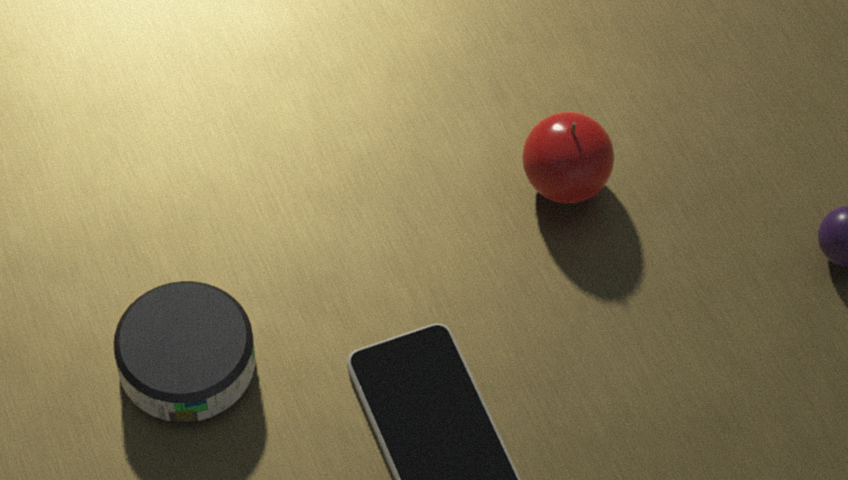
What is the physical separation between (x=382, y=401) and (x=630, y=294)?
18.1 centimetres

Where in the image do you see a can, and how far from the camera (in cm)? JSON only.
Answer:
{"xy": [184, 351], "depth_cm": 108.6}

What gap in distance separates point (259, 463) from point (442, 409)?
0.382ft

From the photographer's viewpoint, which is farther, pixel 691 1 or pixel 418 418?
pixel 691 1

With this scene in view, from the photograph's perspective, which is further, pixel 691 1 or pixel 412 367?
pixel 691 1

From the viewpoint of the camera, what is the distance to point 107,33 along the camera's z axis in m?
1.259

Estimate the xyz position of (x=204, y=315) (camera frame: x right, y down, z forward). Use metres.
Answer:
(-0.135, 0.046, 1.100)

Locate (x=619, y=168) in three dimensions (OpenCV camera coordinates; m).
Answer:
(0.132, -0.048, 1.212)

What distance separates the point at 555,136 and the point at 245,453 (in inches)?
11.19

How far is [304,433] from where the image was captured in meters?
1.098

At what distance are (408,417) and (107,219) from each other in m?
0.246

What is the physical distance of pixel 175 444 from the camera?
109.2 cm

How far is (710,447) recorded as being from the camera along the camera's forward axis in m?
1.103

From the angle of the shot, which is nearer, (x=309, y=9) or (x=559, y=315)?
(x=559, y=315)

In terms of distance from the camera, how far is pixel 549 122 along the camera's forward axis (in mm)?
1167

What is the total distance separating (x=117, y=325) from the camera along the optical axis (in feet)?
3.604

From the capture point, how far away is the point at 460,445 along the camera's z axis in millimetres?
1089

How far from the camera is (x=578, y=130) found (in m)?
1.159
